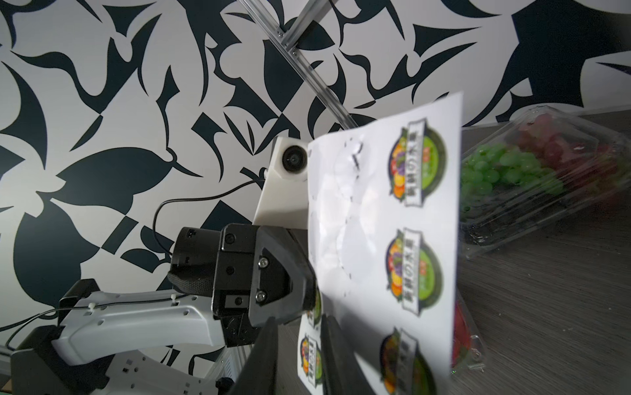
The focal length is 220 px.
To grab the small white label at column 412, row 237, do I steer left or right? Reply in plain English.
In this image, the small white label at column 412, row 237 sits on the gripper's right.
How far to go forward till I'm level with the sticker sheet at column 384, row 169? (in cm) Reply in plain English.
Counting only the direction the gripper points, the sticker sheet at column 384, row 169 is ahead of the jaw tips by 0.6 cm.
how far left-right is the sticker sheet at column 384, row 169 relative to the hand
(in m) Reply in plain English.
The left-right offset of the sticker sheet at column 384, row 169 with respect to the end effector is 0.025 m to the right.
